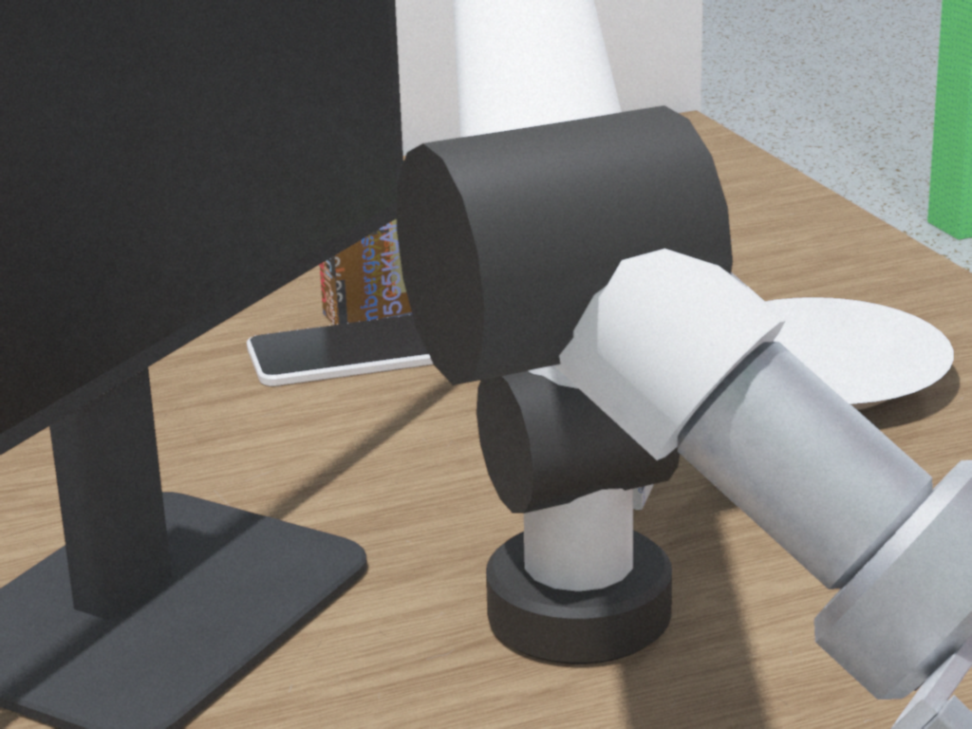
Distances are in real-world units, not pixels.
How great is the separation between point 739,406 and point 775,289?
3.043ft

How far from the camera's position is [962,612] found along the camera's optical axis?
57.4 cm

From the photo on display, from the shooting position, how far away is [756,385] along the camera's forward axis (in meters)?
0.61

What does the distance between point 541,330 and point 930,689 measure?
156mm

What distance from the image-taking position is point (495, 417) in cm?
104.6

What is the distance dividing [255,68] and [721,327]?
0.56 metres

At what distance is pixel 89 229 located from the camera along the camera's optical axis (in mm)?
1007

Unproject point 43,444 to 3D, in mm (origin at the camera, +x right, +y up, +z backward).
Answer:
(-291, -53, -1317)

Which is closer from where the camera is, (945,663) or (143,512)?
(945,663)

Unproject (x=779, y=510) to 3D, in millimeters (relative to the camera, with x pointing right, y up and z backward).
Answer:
(89, -44, -606)

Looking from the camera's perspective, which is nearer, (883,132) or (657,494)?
(657,494)

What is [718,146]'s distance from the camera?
5.987ft

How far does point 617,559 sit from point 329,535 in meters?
0.20

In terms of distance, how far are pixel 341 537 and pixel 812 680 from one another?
0.960 ft

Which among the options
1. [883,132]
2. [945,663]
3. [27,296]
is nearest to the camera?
[945,663]

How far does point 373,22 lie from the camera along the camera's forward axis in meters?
1.20

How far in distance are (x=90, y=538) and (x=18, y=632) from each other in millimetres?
67

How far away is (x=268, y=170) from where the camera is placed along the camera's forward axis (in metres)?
1.13

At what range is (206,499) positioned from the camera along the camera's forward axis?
122.1cm

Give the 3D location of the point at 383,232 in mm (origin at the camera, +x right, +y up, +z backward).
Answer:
(-75, 96, -1452)

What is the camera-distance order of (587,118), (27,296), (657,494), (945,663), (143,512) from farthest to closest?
(657,494) → (143,512) → (27,296) → (587,118) → (945,663)

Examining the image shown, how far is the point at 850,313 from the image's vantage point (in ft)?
4.68

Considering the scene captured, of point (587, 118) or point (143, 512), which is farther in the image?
point (143, 512)
